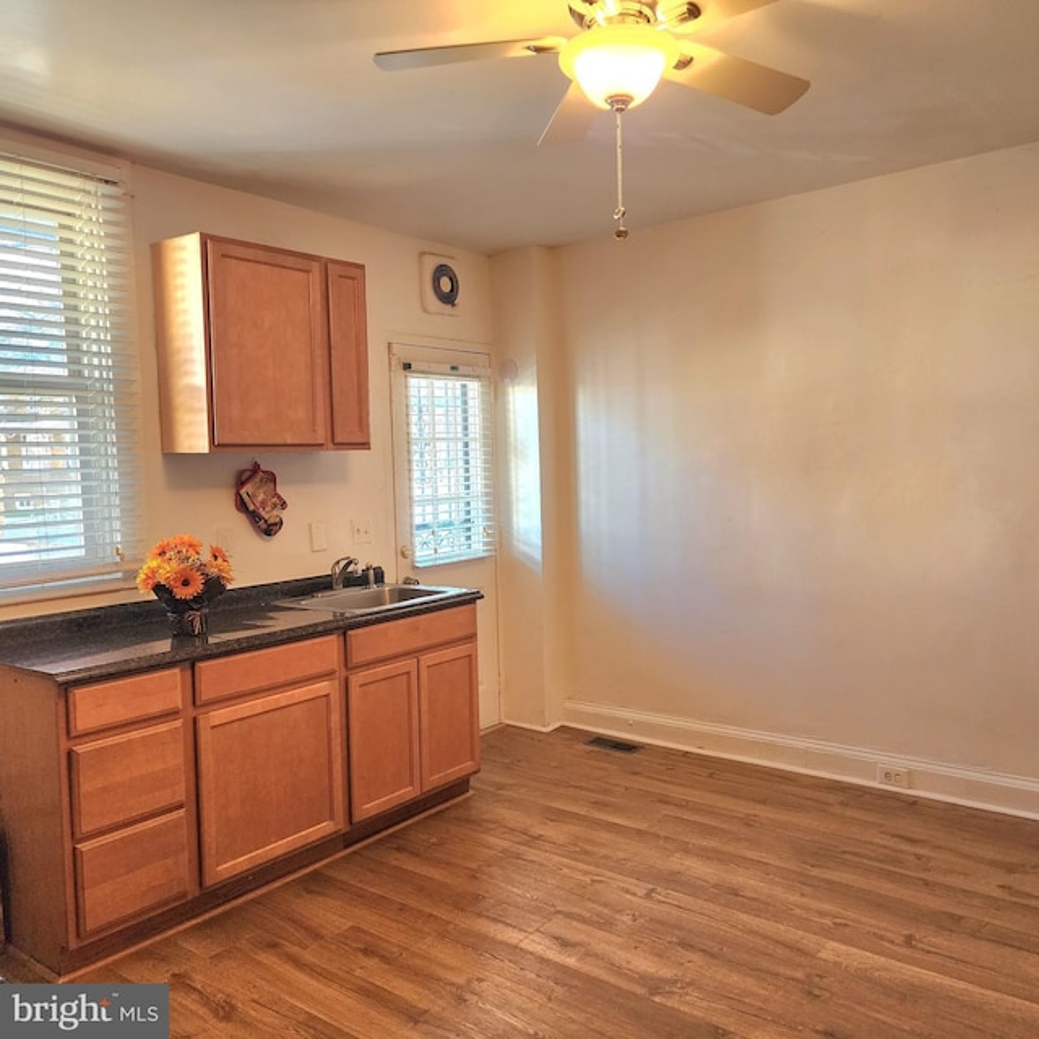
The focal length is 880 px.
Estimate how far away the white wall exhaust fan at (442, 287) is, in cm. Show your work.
Endpoints: (438, 253), (441, 314)
Real span ≈ 30.8 cm
Span in pixels = √((441 - 438)² + (314 - 253)²) = 61 px
Distance = focal length × real span / span in pixels = 880 × 30.8 / 61 = 444.3 cm
